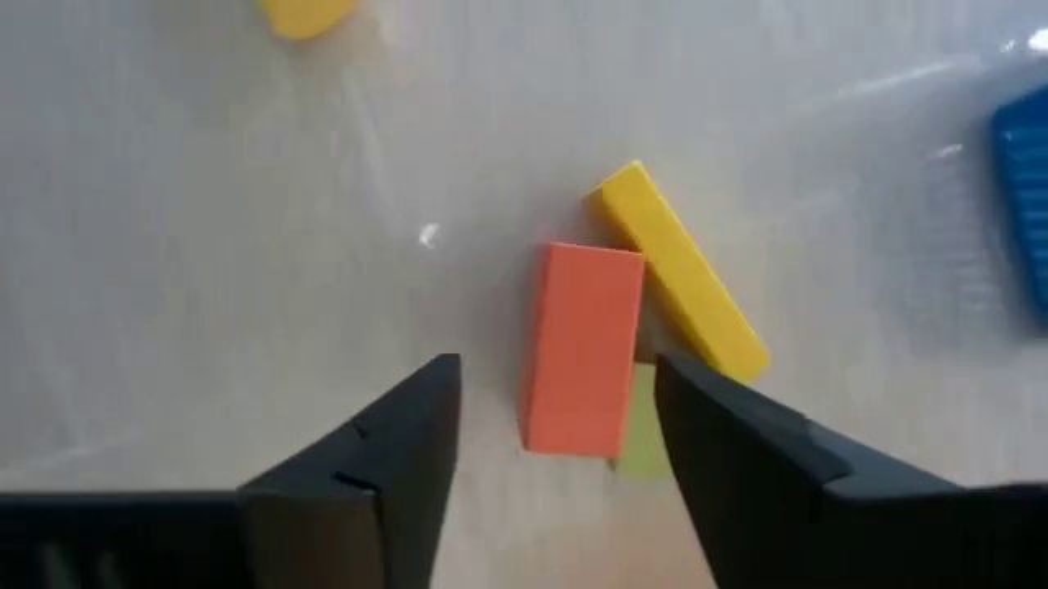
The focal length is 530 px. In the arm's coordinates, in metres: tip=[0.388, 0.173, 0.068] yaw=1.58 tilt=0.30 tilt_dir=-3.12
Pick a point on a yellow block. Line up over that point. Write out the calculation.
Yellow block: at (680, 292)
Spot straight below the gripper: (559, 345)
Offset right in the image ≈ 0.037 m
Offset up in the image ≈ 0.015 m
Image right, in the arm's axes = (cos(yaw), sin(yaw)) = (cos(1.58), sin(1.58)) = (-0.009, 1.000)
Image up, in the arm's axes = (-sin(yaw), cos(yaw)) = (-1.000, -0.009)
Move = offset right × image right + offset up × image up = 0.037 × (-0.009, 1.000) + 0.015 × (-1.000, -0.009) = (-0.015, 0.037) m
New position = tip + move = (0.388, 0.173) + (-0.015, 0.037) = (0.373, 0.210) m
Distance to move = √((-0.015)² + 0.037²) = 0.040 m
Already lined up (within 0.02 m)? 0.040 ≥ 0.02, so no
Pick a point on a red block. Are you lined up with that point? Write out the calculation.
Red block: at (580, 347)
Spot straight below the gripper: (559, 345)
Offset right in the image ≈ 0.006 m
Offset up in the image ≈ -0.001 m
Image right, in the arm's axes = (cos(yaw), sin(yaw)) = (cos(1.58), sin(1.58)) = (-0.009, 1.000)
Image up, in the arm's axes = (-sin(yaw), cos(yaw)) = (-1.000, -0.009)
Move = offset right × image right + offset up × image up = 0.006 × (-0.009, 1.000) + (-0.001) × (-1.000, -0.009) = (0.001, 0.006) m
New position = tip + move = (0.388, 0.173) + (0.001, 0.006) = (0.389, 0.179) m
Distance to move = √(0.001² + 0.006²) = 0.006 m
Lined up (within 0.02 m)? 0.006 < 0.02, so yes
